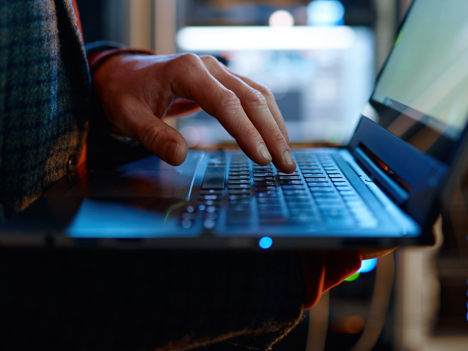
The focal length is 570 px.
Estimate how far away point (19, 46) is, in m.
0.34
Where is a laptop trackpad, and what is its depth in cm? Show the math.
Location: (131, 180)
Endpoints: (66, 193), (190, 173)
Size in the image = sqrt((190 - 66)**2 + (193 - 173)**2) = 126 px
Real size ~ 9.2 cm
Distance from the camera = focal length * real size / size in the image = 570 * 9.2 / 126 = 41.6 cm
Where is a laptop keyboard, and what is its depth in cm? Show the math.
Location: (276, 196)
Endpoints: (198, 194), (365, 205)
Size in the image = sqrt((365 - 198)**2 + (205 - 194)**2) = 167 px
Real size ~ 10.7 cm
Distance from the camera = focal length * real size / size in the image = 570 * 10.7 / 167 = 36.5 cm
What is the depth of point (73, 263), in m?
0.31
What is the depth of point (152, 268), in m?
0.32
